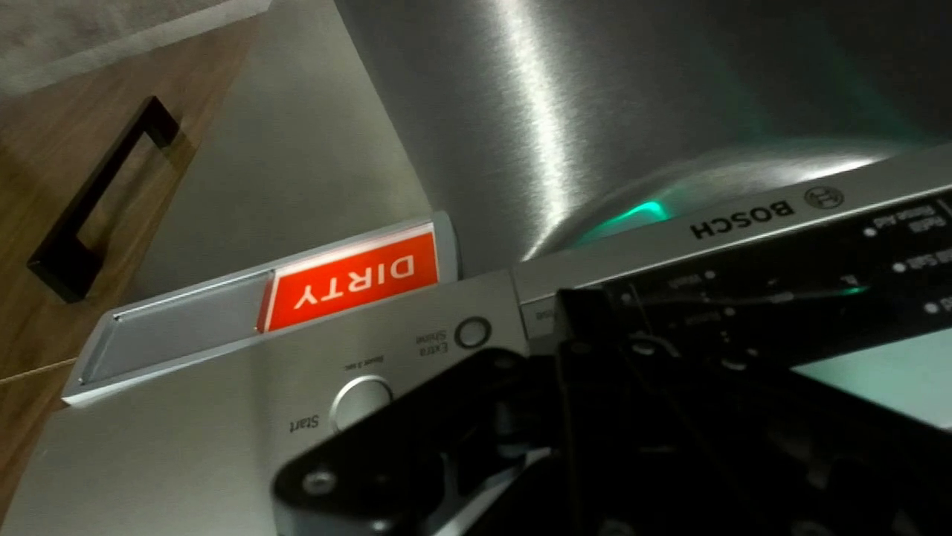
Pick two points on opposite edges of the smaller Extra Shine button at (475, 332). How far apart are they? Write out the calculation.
Physical size ≈ 1.3 cm
Edges: (454, 332), (491, 332)
Apparent size = 491 - 454 = 37 px
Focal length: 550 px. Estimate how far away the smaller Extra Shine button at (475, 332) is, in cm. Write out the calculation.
Depth = focal length × physical size / apparent size = 550 × 1.3 / 37 = 19.3 cm
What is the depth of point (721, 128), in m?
0.257
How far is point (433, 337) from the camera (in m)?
0.193
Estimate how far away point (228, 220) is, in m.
0.310
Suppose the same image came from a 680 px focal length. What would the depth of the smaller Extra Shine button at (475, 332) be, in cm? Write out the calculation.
Depth = focal length × physical size / apparent size = 680 × 1.3 / 37 = 23.9 cm
